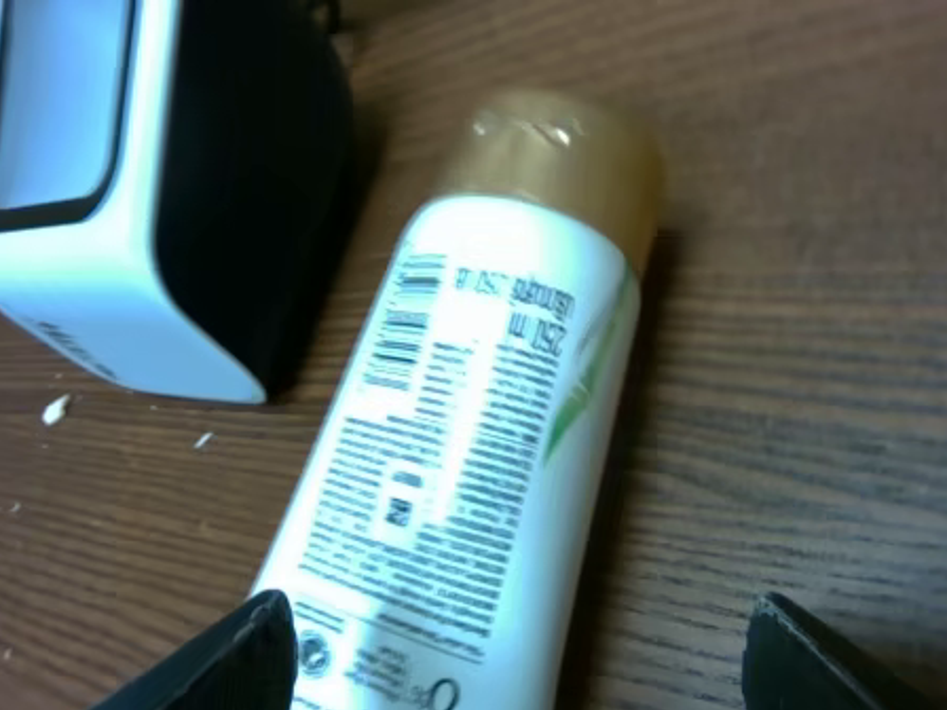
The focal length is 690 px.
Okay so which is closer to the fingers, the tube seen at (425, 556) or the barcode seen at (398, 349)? My pick is the tube.
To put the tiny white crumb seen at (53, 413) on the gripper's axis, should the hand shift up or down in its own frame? Shift down.
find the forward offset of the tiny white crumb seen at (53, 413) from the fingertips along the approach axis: I'd say 154 mm.
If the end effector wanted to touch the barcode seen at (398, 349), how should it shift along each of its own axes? The gripper should go 21 mm to the left, 25 mm up and 42 mm forward.
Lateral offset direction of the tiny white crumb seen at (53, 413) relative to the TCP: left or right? Looks like left.
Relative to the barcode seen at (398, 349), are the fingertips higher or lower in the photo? In the photo, the fingertips appear lower than the barcode seen at (398, 349).
